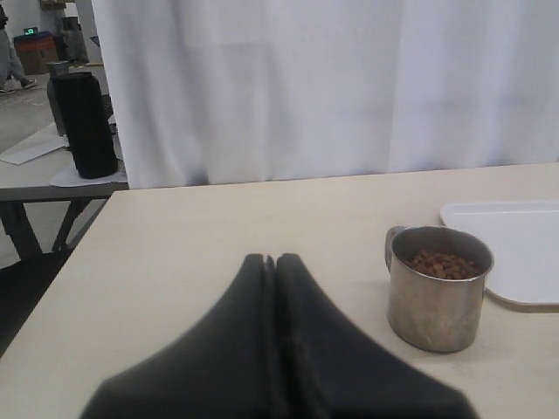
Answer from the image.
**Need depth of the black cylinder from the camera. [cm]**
74.4

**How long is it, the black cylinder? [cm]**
18.5

